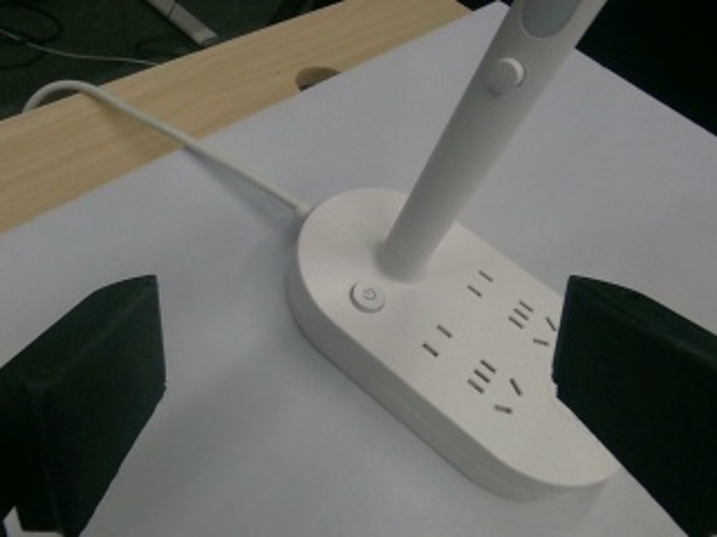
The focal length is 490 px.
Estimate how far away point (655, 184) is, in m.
0.376
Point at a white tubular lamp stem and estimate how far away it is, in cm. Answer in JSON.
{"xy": [543, 27], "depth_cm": 13.3}
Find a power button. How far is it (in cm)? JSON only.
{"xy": [368, 296], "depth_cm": 22.0}
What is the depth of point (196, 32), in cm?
152.0
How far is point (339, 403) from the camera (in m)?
0.223
